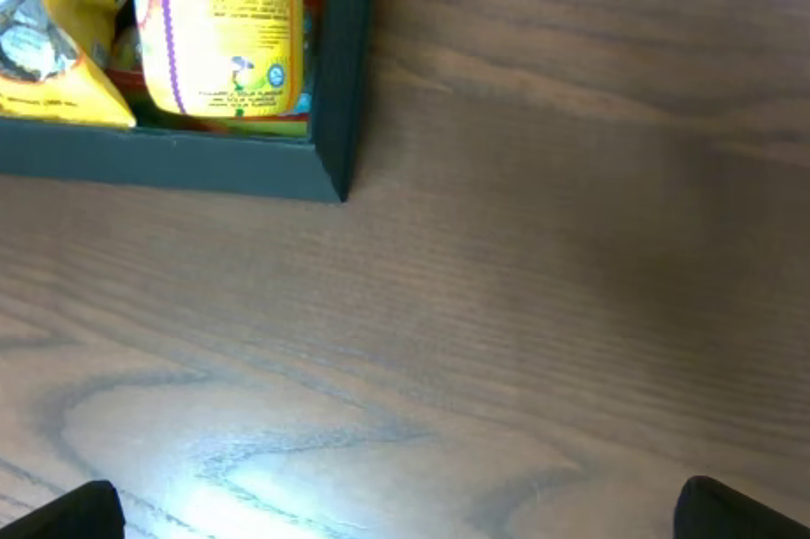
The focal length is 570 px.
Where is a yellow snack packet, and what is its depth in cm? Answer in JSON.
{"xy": [222, 44], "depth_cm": 20.5}
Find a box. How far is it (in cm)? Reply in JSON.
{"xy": [265, 166], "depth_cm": 25.6}
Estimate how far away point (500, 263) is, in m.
0.29
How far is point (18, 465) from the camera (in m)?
0.30
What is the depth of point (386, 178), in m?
0.30
